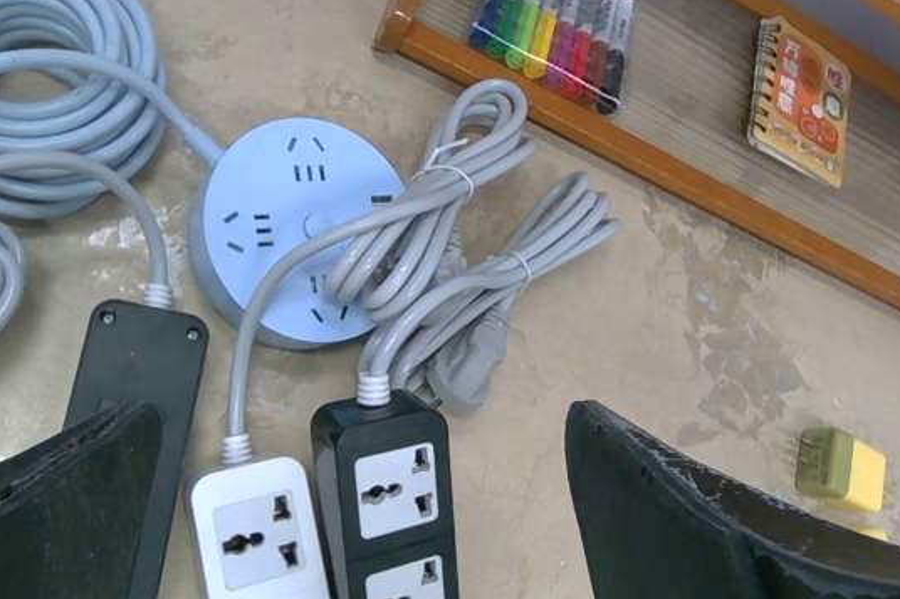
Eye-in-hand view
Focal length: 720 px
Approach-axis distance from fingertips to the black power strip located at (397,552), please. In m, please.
Something like 0.038 m.

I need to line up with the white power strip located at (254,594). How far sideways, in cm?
Close to 5.0 cm left.

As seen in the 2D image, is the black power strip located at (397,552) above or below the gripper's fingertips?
The black power strip located at (397,552) appears below the gripper's fingertips in the 2D image.

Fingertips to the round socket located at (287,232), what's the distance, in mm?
It measures 196 mm.

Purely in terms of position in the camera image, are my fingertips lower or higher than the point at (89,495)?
In the camera image, the fingertips appear higher than the point at (89,495).

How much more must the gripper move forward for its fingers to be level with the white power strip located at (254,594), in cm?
It's 2.6 cm.

